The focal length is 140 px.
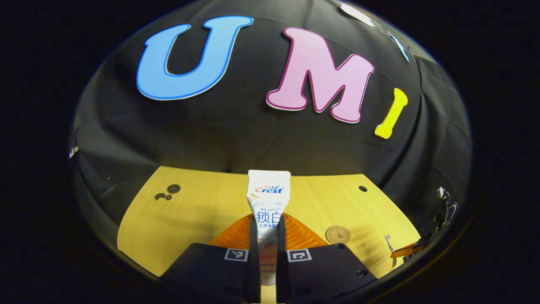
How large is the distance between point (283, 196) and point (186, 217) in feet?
1.127

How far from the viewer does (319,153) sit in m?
0.491

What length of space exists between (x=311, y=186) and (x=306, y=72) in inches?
18.84

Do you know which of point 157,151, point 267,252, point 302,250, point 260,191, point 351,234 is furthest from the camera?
point 157,151

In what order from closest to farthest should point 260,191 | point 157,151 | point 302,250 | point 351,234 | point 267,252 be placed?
point 302,250 < point 267,252 < point 260,191 < point 351,234 < point 157,151

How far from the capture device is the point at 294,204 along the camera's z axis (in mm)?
434

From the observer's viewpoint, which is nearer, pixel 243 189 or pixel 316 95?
pixel 316 95

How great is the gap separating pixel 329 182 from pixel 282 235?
563mm

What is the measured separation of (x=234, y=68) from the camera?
0.261 metres

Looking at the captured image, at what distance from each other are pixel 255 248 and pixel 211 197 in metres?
0.381

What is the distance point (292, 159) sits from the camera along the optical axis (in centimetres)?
49.5

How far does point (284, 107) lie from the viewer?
352 millimetres

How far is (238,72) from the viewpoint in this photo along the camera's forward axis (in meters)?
0.271

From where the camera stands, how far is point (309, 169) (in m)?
0.546

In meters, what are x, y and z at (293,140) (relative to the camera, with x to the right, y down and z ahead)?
(0.081, -0.056, 0.435)

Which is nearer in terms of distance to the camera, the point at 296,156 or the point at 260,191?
the point at 260,191

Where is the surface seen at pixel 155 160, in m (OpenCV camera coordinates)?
(-0.480, 0.025, 0.417)

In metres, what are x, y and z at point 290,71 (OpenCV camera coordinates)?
(0.056, -0.249, 0.285)

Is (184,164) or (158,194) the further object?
(184,164)

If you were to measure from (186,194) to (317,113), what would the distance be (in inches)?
20.59

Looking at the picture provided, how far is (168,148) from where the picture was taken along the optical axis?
1.260ft

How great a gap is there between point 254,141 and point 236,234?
0.351 meters

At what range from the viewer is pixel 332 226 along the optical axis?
34.8cm
